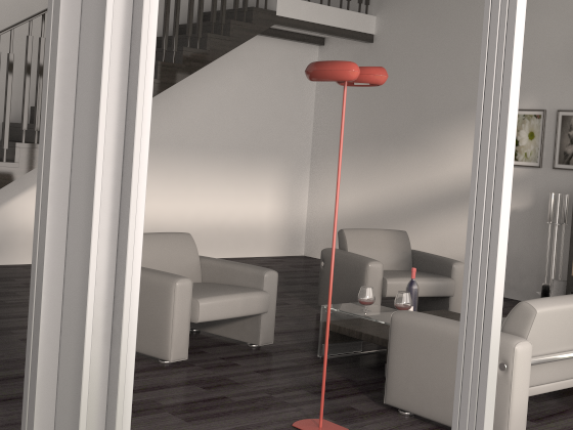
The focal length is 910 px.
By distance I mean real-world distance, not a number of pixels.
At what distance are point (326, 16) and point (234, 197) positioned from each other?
240cm

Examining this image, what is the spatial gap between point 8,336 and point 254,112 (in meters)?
5.45

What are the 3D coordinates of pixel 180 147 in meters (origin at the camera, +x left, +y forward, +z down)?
(1.20, 10.33, -0.76)

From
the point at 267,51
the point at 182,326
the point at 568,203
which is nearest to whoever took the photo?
the point at 182,326

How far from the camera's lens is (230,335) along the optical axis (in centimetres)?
629

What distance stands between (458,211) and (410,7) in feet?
8.00

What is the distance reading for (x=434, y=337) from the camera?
15.1 feet

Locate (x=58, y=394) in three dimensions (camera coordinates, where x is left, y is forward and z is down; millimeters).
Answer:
(571, 2334, 451)

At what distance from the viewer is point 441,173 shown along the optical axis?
9875 millimetres

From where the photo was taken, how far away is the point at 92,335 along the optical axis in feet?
7.54

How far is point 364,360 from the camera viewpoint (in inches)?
237

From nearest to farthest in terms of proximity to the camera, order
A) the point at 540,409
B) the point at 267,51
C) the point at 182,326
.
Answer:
1. the point at 540,409
2. the point at 182,326
3. the point at 267,51

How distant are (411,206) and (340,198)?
1.20 meters

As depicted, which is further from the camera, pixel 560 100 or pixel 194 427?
pixel 560 100

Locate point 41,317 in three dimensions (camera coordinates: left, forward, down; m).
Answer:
(0.61, 2.29, 0.25)

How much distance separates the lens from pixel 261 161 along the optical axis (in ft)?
36.3

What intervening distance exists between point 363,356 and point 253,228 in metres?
5.12

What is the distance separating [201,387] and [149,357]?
2.37 ft

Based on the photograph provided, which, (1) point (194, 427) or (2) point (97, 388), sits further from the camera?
(1) point (194, 427)

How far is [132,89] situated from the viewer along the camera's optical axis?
7.44ft

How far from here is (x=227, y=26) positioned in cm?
942

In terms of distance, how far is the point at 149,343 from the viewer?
18.4 feet

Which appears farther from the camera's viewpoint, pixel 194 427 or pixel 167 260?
pixel 167 260
